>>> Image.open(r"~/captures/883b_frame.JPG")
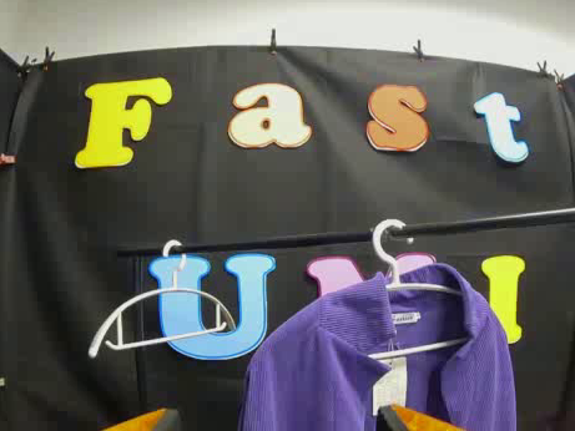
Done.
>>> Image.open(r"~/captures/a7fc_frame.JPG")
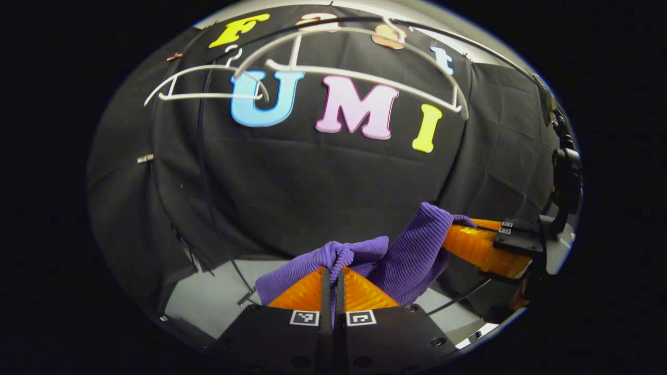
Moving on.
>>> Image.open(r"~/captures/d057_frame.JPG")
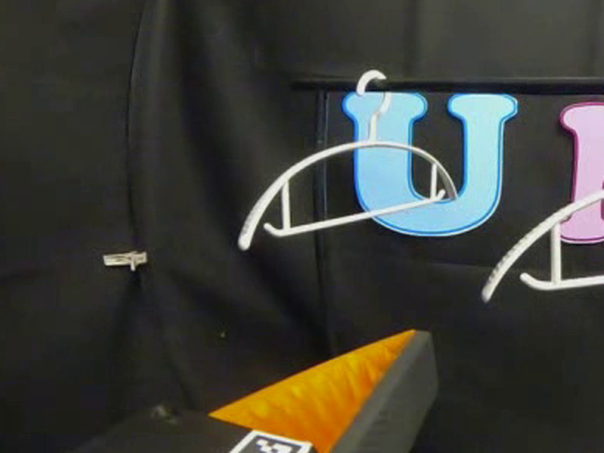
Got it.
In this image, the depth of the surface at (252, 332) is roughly 114 cm.
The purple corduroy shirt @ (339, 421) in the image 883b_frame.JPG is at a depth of 40 cm.
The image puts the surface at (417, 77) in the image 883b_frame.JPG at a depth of 118 cm.
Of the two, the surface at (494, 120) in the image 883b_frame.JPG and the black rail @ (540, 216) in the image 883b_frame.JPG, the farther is the surface at (494, 120) in the image 883b_frame.JPG.
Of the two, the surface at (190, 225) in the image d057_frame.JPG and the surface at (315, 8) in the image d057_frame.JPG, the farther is the surface at (190, 225) in the image d057_frame.JPG.
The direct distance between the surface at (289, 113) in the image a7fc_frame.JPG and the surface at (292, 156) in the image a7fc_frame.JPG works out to 20 cm.
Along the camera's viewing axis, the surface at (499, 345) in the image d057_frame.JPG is 89 cm out.
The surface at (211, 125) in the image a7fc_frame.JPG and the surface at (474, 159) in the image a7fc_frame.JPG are 145 cm apart.
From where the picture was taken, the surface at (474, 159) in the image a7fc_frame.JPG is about 75 cm away.
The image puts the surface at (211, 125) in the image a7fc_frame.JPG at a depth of 54 cm.
